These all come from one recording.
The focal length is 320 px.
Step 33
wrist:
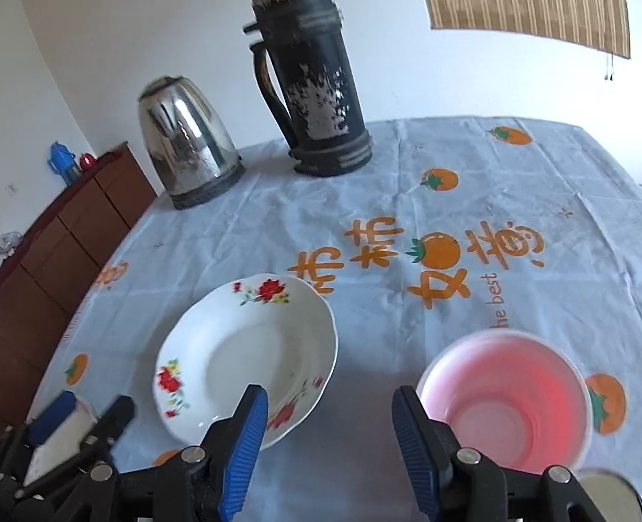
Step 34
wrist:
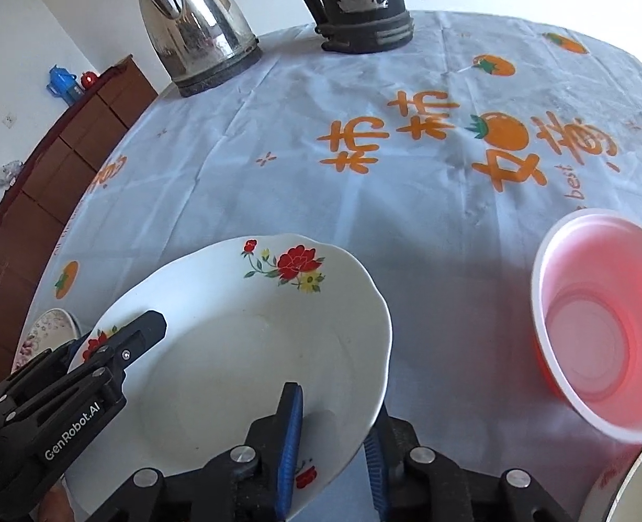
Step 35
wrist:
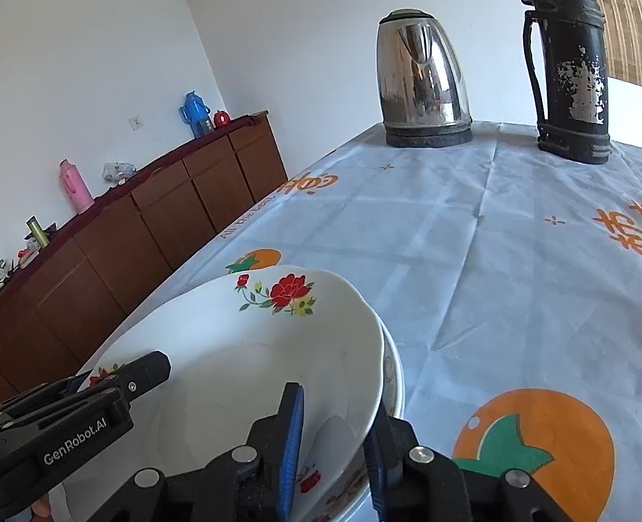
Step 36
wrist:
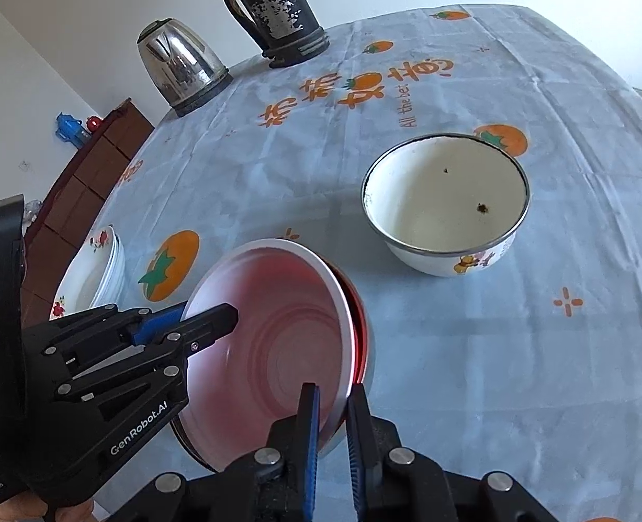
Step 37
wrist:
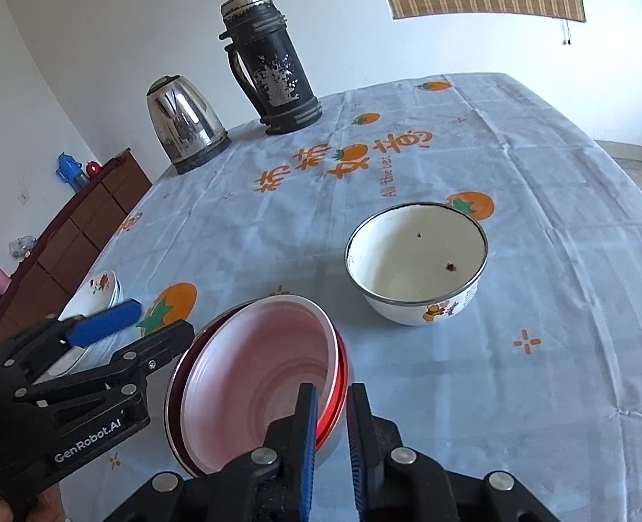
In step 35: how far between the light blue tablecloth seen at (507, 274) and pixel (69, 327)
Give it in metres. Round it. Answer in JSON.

{"value_m": 1.88}

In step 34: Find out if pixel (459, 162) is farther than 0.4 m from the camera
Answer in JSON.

{"value": false}

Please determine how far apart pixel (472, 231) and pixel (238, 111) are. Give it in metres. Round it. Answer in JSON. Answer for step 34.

{"value_m": 0.31}

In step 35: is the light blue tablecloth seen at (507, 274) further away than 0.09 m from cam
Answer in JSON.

{"value": true}

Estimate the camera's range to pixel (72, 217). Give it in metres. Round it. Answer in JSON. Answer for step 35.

{"value_m": 1.57}

